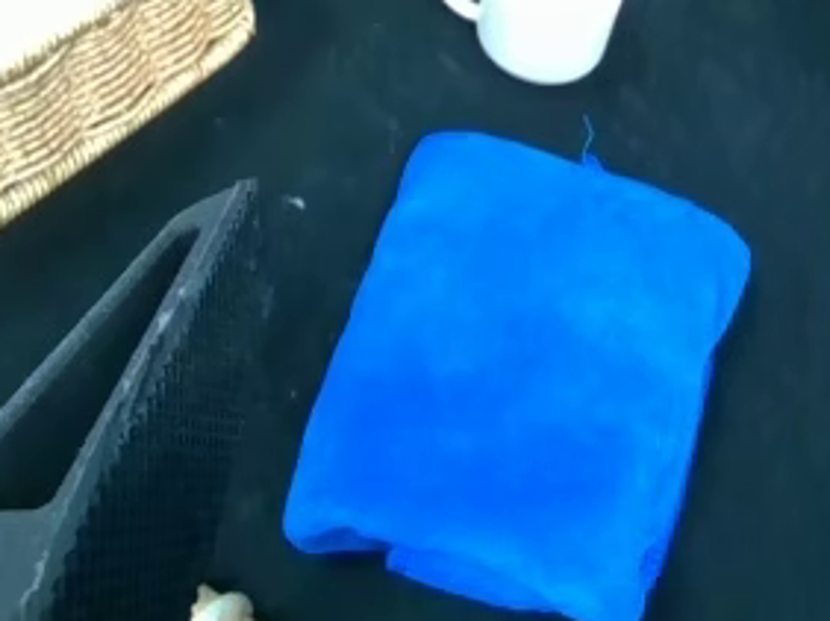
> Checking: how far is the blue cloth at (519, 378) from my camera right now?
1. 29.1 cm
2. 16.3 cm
1.
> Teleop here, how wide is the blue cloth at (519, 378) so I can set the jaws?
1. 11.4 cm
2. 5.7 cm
1.
